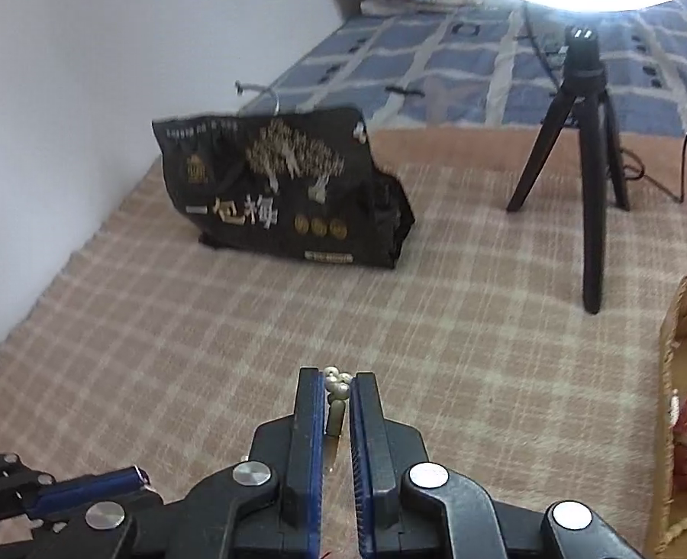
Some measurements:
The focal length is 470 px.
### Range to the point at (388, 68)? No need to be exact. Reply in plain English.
The point at (388, 68) sits about 30 inches away.

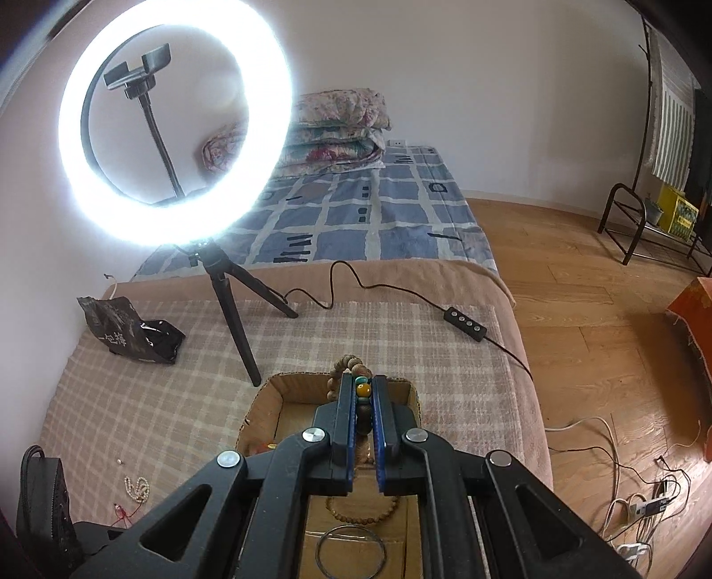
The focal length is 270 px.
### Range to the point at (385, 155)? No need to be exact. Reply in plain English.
The point at (385, 155) sits about 43 inches away.

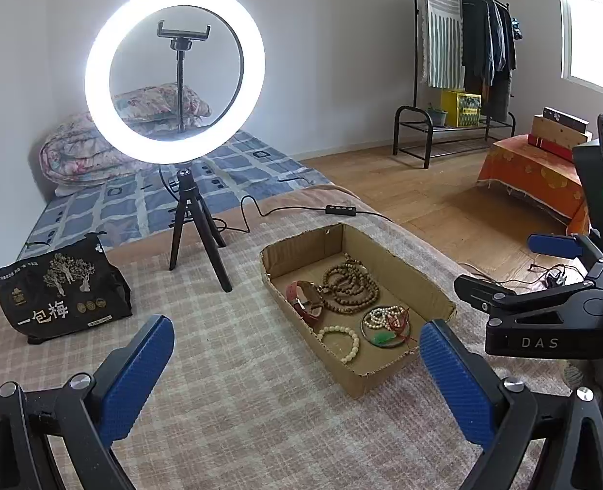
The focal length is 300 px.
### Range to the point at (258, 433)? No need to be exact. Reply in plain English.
The point at (258, 433) sits about 11 inches away.

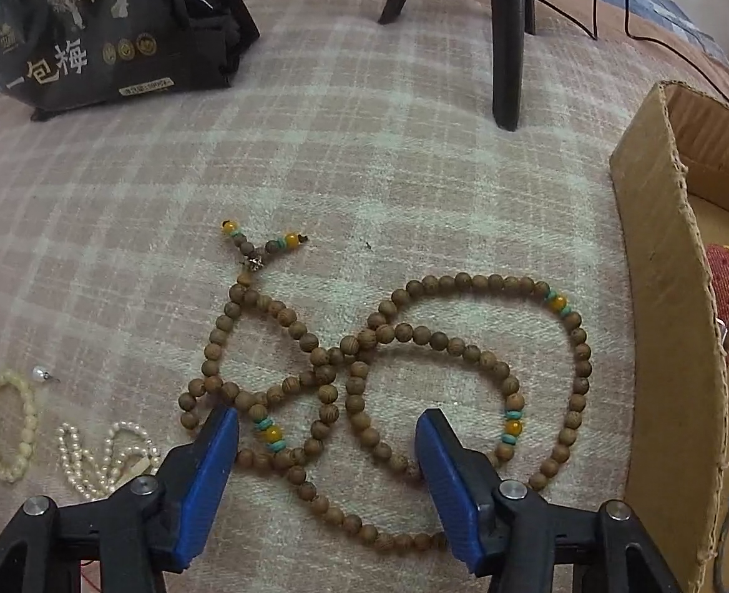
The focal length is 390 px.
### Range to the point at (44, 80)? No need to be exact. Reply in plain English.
The point at (44, 80) sits about 7 inches away.

